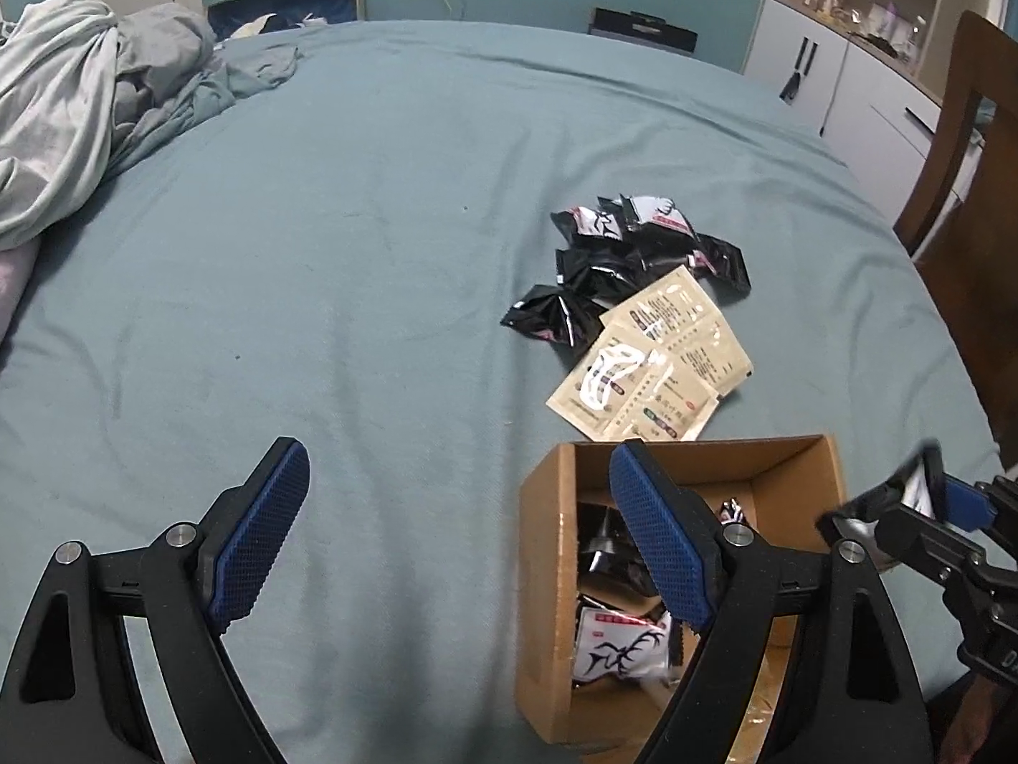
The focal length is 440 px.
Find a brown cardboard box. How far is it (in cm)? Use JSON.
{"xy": [786, 482], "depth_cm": 20.9}
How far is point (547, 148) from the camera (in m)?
0.459
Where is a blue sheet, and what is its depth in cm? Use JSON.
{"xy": [312, 268], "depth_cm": 33.6}
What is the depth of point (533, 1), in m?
1.421
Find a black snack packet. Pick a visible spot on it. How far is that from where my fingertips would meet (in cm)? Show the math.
Where the fingertips would meet: at (460, 435), depth ≈ 13.1 cm
Black snack packet: at (551, 313), depth ≈ 29.6 cm
Ahead = object depth − fingertip depth = 29.6 − 13.1 = 16.5 cm
Right of the fingertips ≈ 6.1 cm
Down from the fingertips ≈ -3.9 cm
Distance = √(ahead² + right² + down²) = √(16.5² + 6.1² + (-3.9)²) = 18.0 cm
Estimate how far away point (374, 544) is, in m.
0.215
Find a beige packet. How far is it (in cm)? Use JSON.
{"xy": [674, 313], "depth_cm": 27.8}
